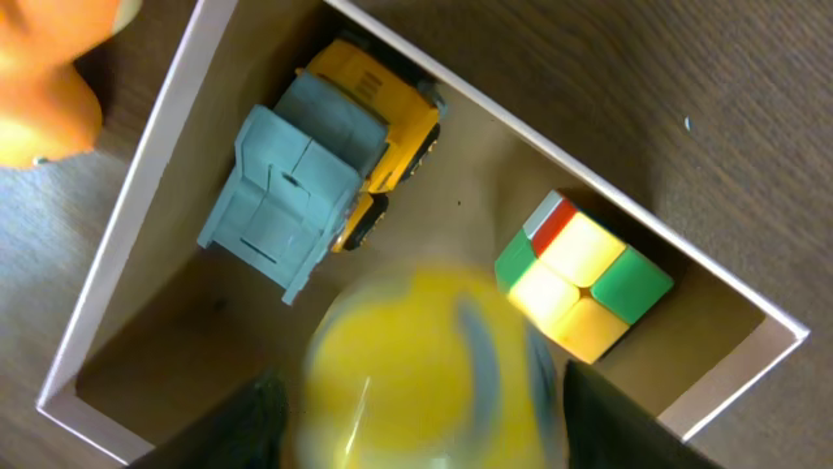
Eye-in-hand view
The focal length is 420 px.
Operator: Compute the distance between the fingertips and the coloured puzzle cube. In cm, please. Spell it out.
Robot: Eleven centimetres
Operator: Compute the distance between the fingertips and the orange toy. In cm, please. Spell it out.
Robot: Twenty-one centimetres
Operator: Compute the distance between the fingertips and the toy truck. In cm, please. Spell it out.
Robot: Nine centimetres
